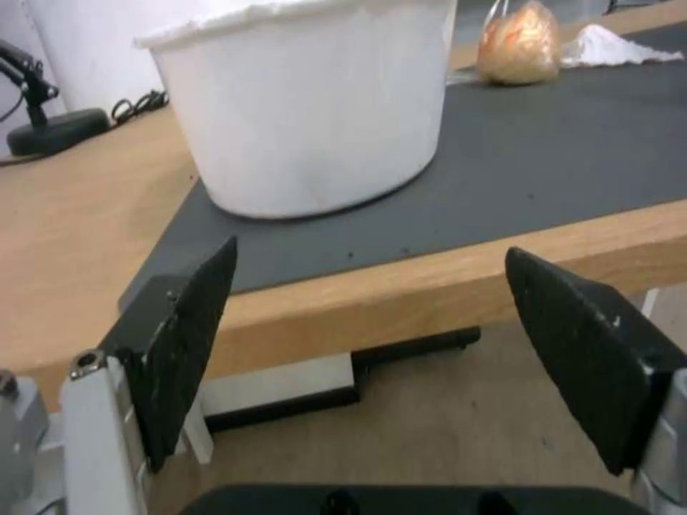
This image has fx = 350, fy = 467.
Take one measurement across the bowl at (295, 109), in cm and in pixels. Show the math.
Actual span ≈ 17.5 cm
Edges: (174, 109), (442, 109)
Span in the image = 442 − 174 = 268 px
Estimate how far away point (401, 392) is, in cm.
114.0
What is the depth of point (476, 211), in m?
0.202
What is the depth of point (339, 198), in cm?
21.7
